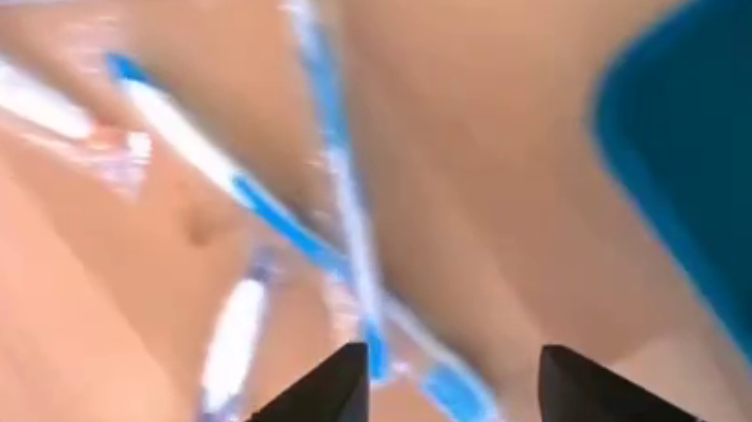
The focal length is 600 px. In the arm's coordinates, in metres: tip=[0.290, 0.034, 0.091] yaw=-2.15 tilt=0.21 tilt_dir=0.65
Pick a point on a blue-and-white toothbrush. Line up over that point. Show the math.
Blue-and-white toothbrush: at (454, 389)
Going straight down, the gripper lands at: (494, 240)
Gap right in the image ≈ -0.012 m
Gap up in the image ≈ -0.053 m
Image right, in the arm's axes = (cos(yaw), sin(yaw)) = (cos(-2.15), sin(-2.15)) = (-0.547, -0.837)
Image up, in the arm's axes = (-sin(yaw), cos(yaw)) = (0.837, -0.547)
Move = gap right * image right + gap up * image up = -0.012 * (-0.547, -0.837) + (-0.053) * (0.837, -0.547) = (-0.038, 0.039) m
Goal = tip + move = (0.290, 0.034) + (-0.038, 0.039) = (0.252, 0.073) m
Length of the move = sqrt((-0.038)^2 + 0.039^2) = 0.054 m
Lined up already (within 0.02 m)? 0.054 >= 0.02, so no
